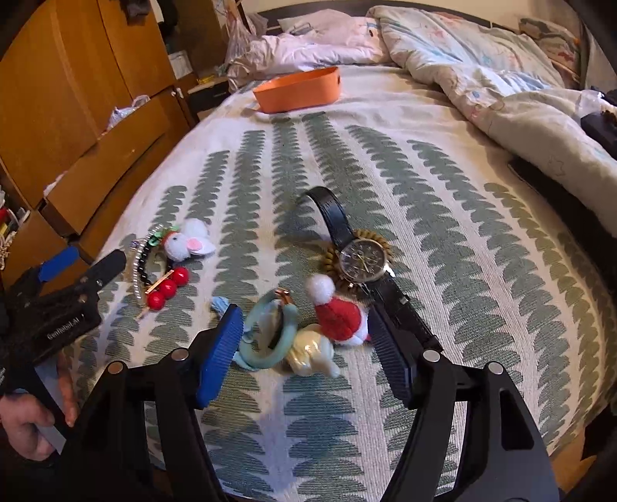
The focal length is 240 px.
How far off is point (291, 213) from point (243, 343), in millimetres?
About 138 mm
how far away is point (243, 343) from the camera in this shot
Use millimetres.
About 162 mm
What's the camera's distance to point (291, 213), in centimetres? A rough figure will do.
About 25 cm
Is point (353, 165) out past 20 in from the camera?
No
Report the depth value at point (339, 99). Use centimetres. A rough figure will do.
About 45 cm
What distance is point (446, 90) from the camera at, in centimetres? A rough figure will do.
About 38 cm
